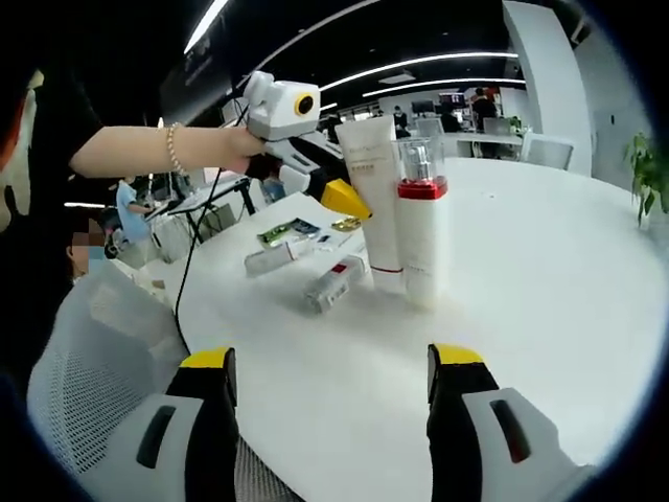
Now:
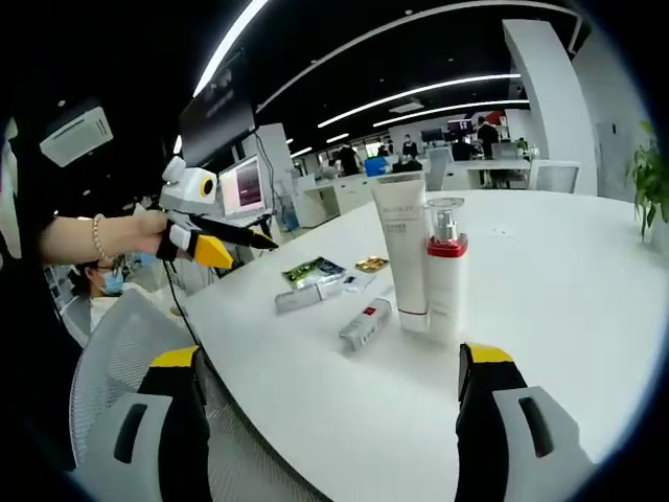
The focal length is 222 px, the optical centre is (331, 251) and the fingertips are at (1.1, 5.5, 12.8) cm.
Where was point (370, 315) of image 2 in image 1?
[339, 273]
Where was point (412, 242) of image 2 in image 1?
[381, 184]
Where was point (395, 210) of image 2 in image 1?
[362, 150]
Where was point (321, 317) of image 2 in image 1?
[290, 277]
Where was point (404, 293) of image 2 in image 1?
[375, 247]
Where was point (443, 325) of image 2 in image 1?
[421, 284]
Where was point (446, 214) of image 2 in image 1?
[419, 150]
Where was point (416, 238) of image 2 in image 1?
[386, 180]
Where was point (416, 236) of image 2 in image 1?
[386, 178]
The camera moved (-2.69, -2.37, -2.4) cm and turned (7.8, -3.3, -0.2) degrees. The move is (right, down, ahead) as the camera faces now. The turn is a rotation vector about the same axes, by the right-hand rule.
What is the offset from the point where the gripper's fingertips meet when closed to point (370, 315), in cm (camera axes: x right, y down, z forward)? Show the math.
Match in image 1: (339, 273)
Lens distortion: too large to triangulate
Depth ≈ 28.1 cm
Right of the camera ≈ 5.1 cm
Down from the camera ≈ 8.5 cm
From the fingertips = (right, down, depth) - fingertips = (5.1, 8.5, 28.1) - (1.1, 5.5, 12.8) = (4.0, 3.0, 15.3) cm
Between the fingers? no
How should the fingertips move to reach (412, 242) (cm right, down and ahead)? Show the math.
Match in image 1: (381, 184)
Lens distortion: small
With the camera's turn undone = (381, 184) rotated by (-7.8, 3.3, 0.2) degrees = (393, 215)
Parallax in y = 215 - 242 = -27 px
Pixels from centre = 215 - 251 = -36 px
Depth = (focal length × move down - pixels from centre × move ahead) / parallax = (222 × (-2.37) - (-36) × (-2.4)) / (-27) = (-526.14 - 86.4) / (-27) = -612.54 / (-27) = 22.7 cm
Right of the camera ≈ 8.7 cm
Down from the camera ≈ -1.0 cm
From the fingertips = (right, down, depth) - fingertips = (8.7, -1.0, 22.7) - (1.1, 5.5, 12.8) = (7.6, -6.5, 9.9) cm
Between the fingers? no
